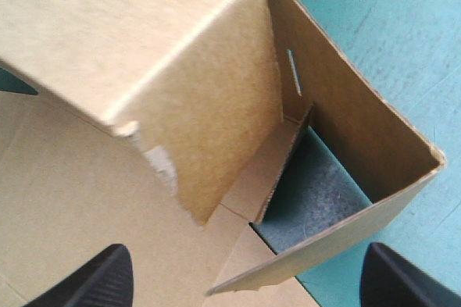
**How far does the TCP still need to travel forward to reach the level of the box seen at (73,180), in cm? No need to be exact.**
26 centimetres

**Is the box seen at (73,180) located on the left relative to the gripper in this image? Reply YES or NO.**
YES

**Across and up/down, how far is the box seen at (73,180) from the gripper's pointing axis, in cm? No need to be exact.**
left: 17 centimetres, then down: 7 centimetres

